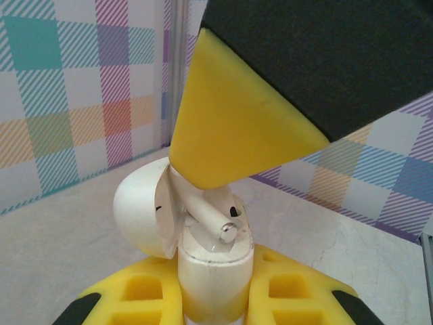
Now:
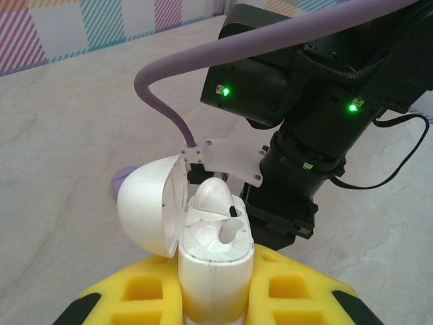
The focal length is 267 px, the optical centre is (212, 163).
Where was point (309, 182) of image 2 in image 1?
moved
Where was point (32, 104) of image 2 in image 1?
out of view
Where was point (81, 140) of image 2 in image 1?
[21, 301]
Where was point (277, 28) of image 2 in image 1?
moved
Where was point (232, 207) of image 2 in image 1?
moved
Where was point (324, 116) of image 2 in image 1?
moved
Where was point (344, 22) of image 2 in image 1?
moved
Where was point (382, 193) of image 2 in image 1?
hidden
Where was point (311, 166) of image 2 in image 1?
moved
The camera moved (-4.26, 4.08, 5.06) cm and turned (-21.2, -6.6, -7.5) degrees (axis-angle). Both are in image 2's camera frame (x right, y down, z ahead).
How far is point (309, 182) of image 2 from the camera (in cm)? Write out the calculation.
In image 1: it moved, so can't triangulate
Depth by eye ≈ 21.7 cm
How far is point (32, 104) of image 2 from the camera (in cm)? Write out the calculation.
In image 1: out of view, so can't triangulate
Depth by eye ≈ 40.5 cm
